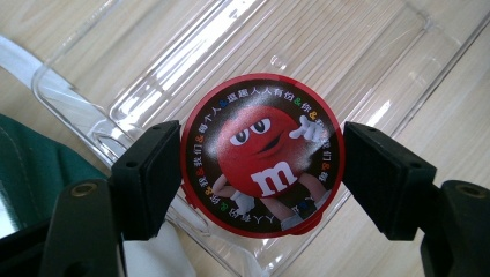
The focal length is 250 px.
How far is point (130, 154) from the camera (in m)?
0.077
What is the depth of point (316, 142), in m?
0.094
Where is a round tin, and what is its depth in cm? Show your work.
Location: (262, 146)
Opposite edges: (262, 74), (262, 237)
Size in the image = 237 − 74 = 163 px
Real size ≈ 6.1 cm
Distance = focal length × real size ÷ size in the image = 250 × 6.1 ÷ 163 = 9.4 cm
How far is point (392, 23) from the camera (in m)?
0.223
